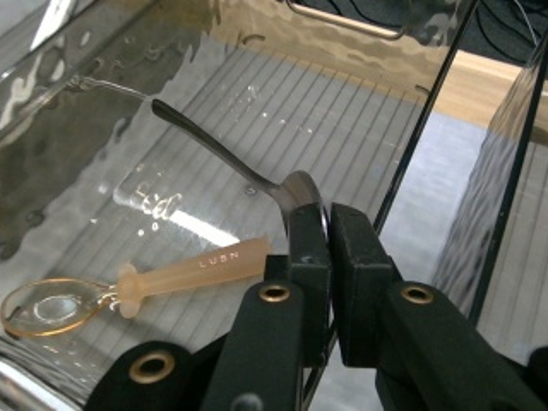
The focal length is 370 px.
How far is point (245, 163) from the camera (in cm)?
23.1
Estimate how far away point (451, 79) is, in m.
0.260
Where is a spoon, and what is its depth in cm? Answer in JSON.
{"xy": [52, 303], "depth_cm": 19.0}
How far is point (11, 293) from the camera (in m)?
0.194
